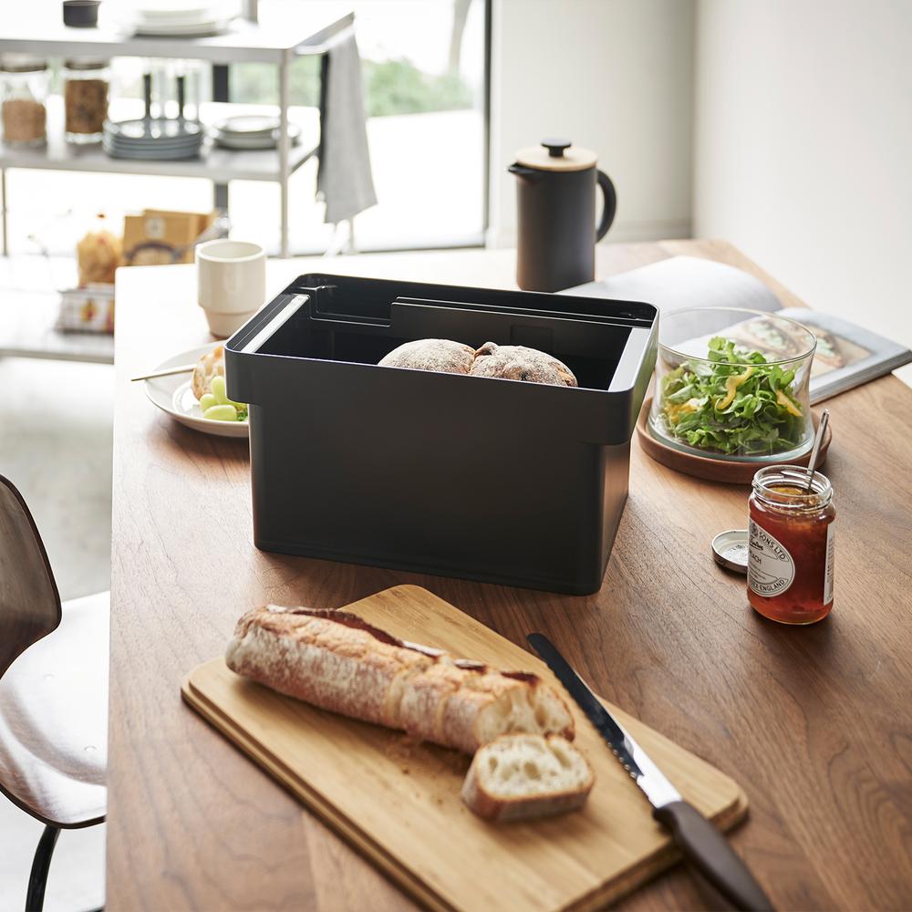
[request] How long is the jam jar at pixel (791, 545) in feet? Number only.
[reply] 0.4
[request] Determine whether the jam jar at pixel (791, 545) is wider than 0.1 feet. Answer yes or no.
[reply] yes
[request] Edge to edge, how wide is the glass salad bowl in feet? Number only.
[reply] 0.5
